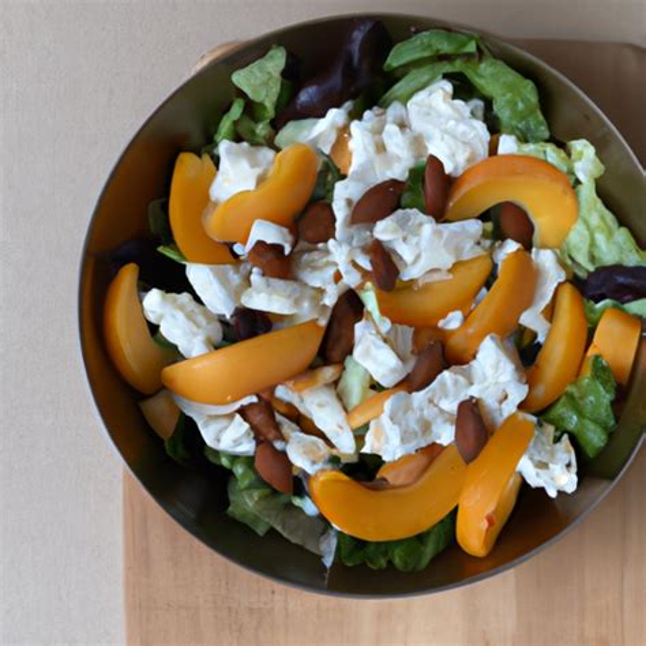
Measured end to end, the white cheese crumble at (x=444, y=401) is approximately 5.7 cm.
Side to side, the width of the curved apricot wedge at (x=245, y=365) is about 1.7 cm.
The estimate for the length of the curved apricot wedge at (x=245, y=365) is 5.1 cm.
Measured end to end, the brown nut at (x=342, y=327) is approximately 2.4 cm.
